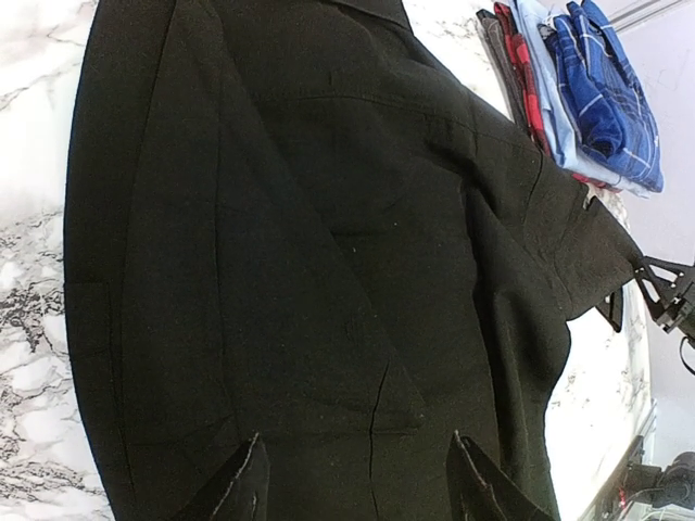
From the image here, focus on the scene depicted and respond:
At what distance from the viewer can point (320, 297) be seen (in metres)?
0.185

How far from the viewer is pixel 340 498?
0.182 m

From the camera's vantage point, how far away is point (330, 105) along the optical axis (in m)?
0.206

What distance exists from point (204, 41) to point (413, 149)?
15.0 cm

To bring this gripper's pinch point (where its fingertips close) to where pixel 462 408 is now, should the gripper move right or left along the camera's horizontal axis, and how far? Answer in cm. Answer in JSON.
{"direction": "right", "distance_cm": 7.5}

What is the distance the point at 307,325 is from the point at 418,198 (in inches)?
4.58

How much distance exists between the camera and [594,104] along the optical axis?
271 mm

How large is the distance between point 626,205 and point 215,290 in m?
0.692

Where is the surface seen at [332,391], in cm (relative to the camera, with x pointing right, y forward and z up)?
(-1.1, 18.5, -6.5)

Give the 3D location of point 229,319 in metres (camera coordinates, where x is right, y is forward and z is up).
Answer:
(-0.059, 0.165, -0.024)

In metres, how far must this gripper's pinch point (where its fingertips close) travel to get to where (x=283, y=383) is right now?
0.090

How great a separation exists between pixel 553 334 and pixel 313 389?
0.189 m

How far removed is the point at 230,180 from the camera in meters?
0.170

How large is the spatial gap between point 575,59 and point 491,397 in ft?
1.065

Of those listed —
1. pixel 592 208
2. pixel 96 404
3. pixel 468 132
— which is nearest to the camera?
pixel 96 404

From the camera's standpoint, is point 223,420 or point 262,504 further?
point 223,420

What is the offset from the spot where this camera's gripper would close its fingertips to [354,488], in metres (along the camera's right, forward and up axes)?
(-0.001, 0.095, -0.076)

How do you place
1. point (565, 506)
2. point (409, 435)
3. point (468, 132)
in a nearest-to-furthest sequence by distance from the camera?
1. point (409, 435)
2. point (468, 132)
3. point (565, 506)

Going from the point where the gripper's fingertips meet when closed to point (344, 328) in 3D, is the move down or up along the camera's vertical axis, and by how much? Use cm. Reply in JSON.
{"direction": "up", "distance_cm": 2.2}

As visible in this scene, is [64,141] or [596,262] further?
[596,262]

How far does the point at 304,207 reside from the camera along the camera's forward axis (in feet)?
0.620

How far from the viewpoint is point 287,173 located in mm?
186

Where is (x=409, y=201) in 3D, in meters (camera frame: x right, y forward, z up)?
(0.036, 0.236, 0.043)

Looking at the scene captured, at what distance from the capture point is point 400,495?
20.4cm

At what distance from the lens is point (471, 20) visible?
351 mm

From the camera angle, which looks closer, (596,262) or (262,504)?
(262,504)

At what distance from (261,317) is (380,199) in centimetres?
10.4
